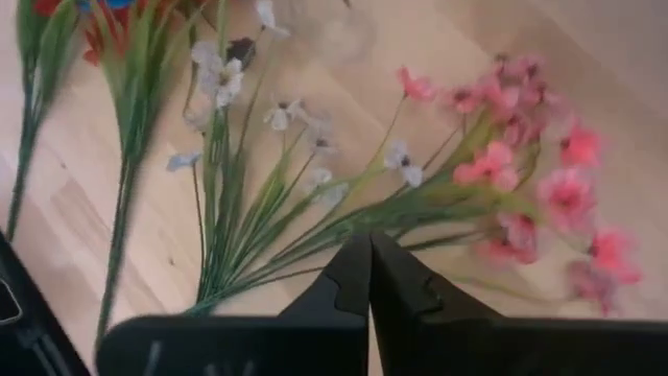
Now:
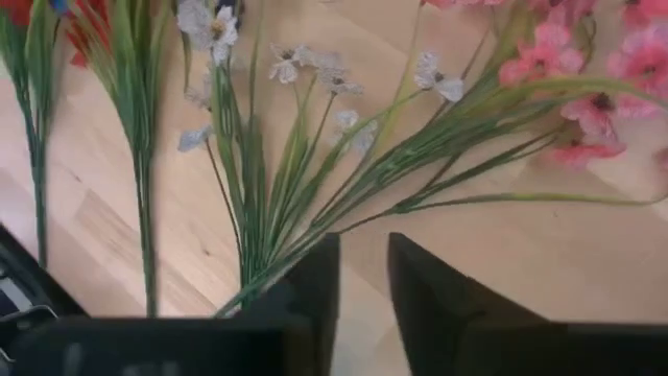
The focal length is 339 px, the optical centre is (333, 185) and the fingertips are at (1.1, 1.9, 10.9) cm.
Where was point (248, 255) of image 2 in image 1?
[210, 273]
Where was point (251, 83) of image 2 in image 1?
[246, 119]
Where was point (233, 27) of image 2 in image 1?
[239, 79]
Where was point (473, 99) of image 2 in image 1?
[428, 188]
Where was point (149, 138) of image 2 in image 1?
[141, 146]
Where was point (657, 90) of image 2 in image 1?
[569, 219]
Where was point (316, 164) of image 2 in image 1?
[288, 206]
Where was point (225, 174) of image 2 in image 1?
[204, 198]
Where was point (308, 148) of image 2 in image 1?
[284, 191]
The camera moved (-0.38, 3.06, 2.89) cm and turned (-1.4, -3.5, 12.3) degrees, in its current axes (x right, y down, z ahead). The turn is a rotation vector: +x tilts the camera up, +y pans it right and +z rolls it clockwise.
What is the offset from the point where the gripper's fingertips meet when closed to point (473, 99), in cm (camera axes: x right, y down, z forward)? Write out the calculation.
In image 1: (428, 188)
Lens distortion: small
Corrected for the turn = (428, 188) rotated by (1.4, 3.5, -12.3) degrees = (448, 157)
Parallax in y = 157 - 99 = 58 px
Pixels from centre = 157 - 185 = -28 px
Depth = (focal length * move down - pixels from centre * move ahead) / parallax = (339 * 3.06 - (-28) * 2.89) / 58 = (1037.34 - (-80.92)) / 58 = 1118.26 / 58 = 19.3 cm
Right of the camera = (x - centre x) * depth / focal length = (473 - 333) * 19.3 / 339 = 8.0 cm
Down from the camera = (y - centre y) * depth / focal length = (99 - 185) * 19.3 / 339 = -4.9 cm
Offset = (right, down, depth) - fingertips = (8.0, -4.9, 19.3) - (1.1, 1.9, 10.9) = (6.9, -6.8, 8.4) cm
Between the fingers? no
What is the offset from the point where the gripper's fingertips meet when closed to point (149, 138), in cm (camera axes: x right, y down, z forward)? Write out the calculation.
In image 1: (141, 146)
Lens distortion: small
Corrected for the turn = (141, 146) rotated by (1.4, 3.5, -12.3) degrees = (162, 177)
Parallax in y = 177 - 138 = 39 px
Pixels from centre = 177 - 185 = -8 px
Depth = (focal length * move down - pixels from centre * move ahead) / parallax = (339 * 3.06 - (-8) * 2.89) / 39 = (1037.34 - (-23.12)) / 39 = 1060.46 / 39 = 27.2 cm
Right of the camera = (x - centre x) * depth / focal length = (149 - 333) * 27.2 / 339 = -14.8 cm
Down from the camera = (y - centre y) * depth / focal length = (138 - 185) * 27.2 / 339 = -3.8 cm
Offset = (right, down, depth) - fingertips = (-14.8, -3.8, 27.2) - (1.1, 1.9, 10.9) = (-15.9, -5.7, 16.3) cm
Between the fingers? no
